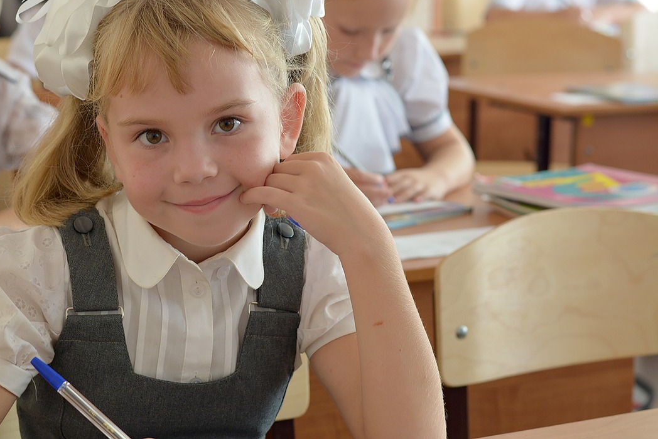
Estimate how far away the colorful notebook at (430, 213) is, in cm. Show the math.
Edge pixels: (383, 218), (471, 207)
True span ≈ 10.7 cm
Apparent span = √((471 − 383)² + (218 − 207)²) = 89 px
Focal length ≈ 1780 px
Depth = focal length × true span / apparent span = 1780 × 10.7 / 89 = 214.0 cm
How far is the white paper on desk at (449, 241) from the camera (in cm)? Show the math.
Edge pixels: (394, 238), (492, 228)
True span ≈ 11.2 cm
Apparent span = √((492 − 394)² + (238 − 228)²) = 99 px
Depth = focal length × true span / apparent span = 1780 × 11.2 / 99 = 201.4 cm
